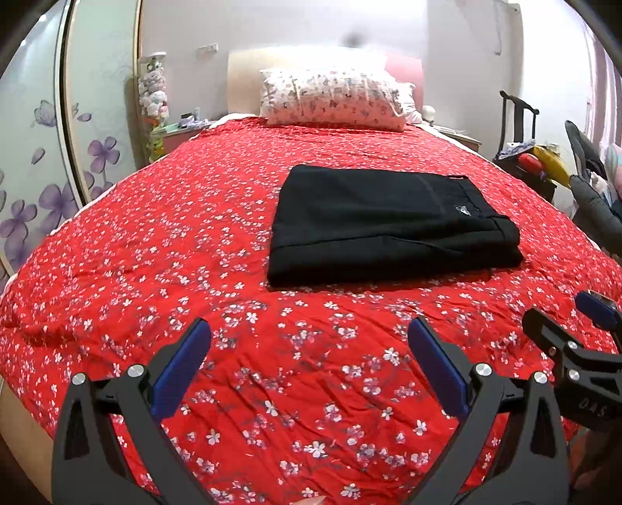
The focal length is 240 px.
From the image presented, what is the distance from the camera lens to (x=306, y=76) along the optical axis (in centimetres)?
95.7

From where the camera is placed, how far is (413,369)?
0.440ft

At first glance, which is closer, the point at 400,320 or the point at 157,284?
the point at 400,320

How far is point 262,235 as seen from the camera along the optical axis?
0.296m

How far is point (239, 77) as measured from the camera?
1362mm

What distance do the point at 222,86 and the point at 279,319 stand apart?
2015 millimetres

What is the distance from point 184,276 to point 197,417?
147 millimetres

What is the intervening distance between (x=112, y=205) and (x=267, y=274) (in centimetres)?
44.8

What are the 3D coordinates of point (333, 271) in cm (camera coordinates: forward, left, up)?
(21.2, -2.1, -1.6)

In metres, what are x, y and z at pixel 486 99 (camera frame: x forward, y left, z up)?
(1.389, -1.623, 1.423)

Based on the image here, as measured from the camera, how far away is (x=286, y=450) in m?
0.101

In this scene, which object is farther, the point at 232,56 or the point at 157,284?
the point at 232,56

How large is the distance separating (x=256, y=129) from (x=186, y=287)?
1024mm

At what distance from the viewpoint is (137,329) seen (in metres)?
0.151

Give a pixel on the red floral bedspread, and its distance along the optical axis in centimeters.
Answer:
[194, 271], 23.0 centimeters

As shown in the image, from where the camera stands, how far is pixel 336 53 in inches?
51.25

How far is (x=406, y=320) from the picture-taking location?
0.166 m

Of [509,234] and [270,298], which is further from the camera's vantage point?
[509,234]
